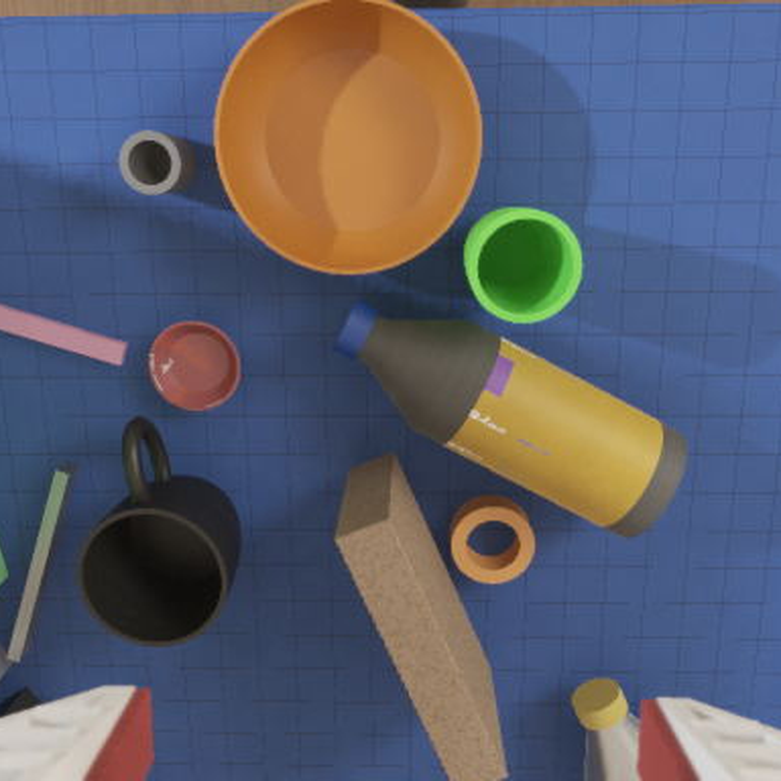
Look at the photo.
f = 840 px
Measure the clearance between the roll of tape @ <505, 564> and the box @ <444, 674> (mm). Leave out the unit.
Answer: 9
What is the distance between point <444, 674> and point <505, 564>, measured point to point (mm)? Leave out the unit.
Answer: 97
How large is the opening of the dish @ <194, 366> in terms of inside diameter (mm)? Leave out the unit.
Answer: 49
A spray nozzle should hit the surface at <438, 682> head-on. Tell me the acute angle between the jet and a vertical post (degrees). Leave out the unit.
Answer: 0
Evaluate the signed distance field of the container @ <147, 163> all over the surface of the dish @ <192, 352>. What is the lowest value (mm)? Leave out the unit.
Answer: 70
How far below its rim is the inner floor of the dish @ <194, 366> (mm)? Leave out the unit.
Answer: 10
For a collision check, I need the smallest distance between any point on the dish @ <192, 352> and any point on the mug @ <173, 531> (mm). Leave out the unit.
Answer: 16
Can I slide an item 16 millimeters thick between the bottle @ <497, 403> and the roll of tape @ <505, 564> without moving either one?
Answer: Yes.
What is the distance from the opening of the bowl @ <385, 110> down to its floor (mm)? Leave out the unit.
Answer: 35
